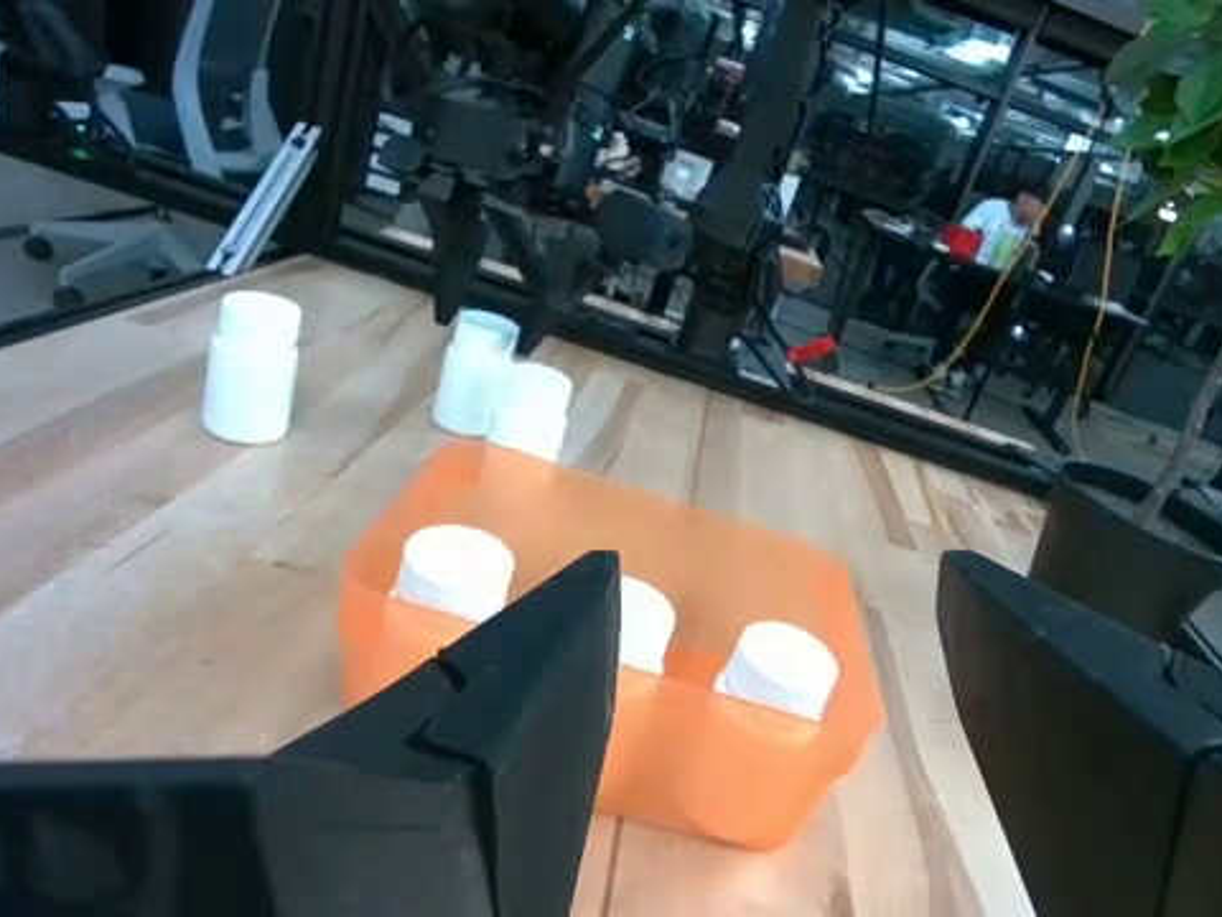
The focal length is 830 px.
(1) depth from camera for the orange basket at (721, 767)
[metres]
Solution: 0.278m
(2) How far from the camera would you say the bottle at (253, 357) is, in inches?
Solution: 15.9in
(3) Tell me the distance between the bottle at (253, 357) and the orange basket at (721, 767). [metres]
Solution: 0.303m
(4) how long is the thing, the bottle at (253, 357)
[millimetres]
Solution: 76mm
